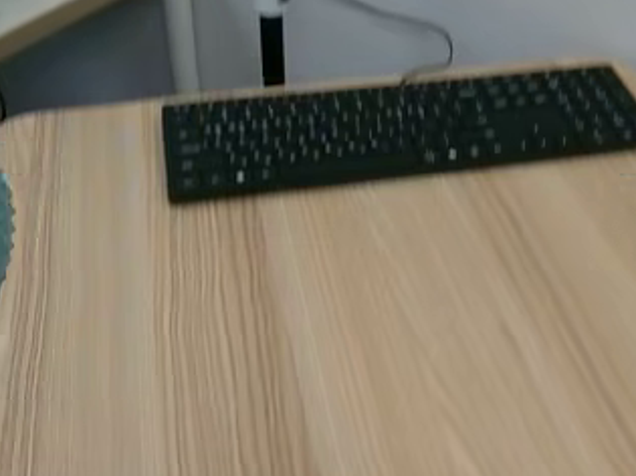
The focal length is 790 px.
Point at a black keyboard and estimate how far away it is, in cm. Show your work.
Position in the image: (229, 148)
Opposite edges: (166, 155), (633, 100)
Apparent size = √((633 − 166)² + (155 − 100)²) = 470 px
Actual size ≈ 40.3 cm
Distance = focal length × actual size / apparent size = 790 × 40.3 / 470 = 67.7 cm
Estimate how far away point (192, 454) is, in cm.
42.7
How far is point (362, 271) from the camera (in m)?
0.545
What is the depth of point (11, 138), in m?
0.635
